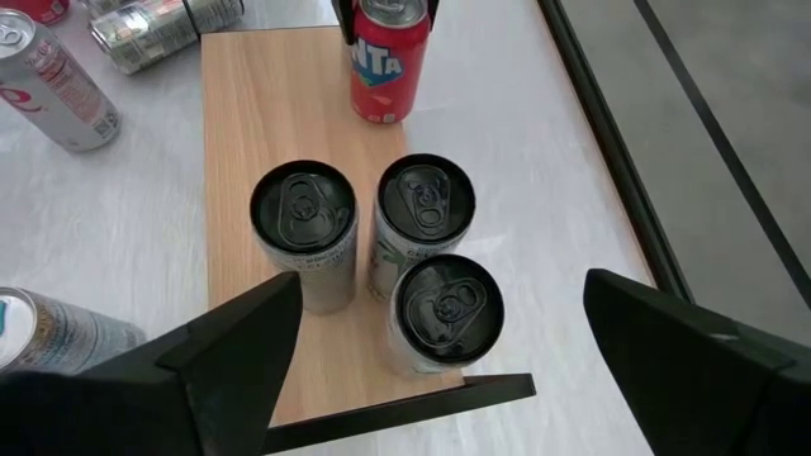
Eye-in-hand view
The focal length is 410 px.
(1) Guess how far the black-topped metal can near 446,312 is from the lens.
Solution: 20.2 cm
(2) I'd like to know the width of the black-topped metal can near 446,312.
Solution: 5.6 cm
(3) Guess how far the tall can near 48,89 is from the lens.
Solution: 34.4 cm
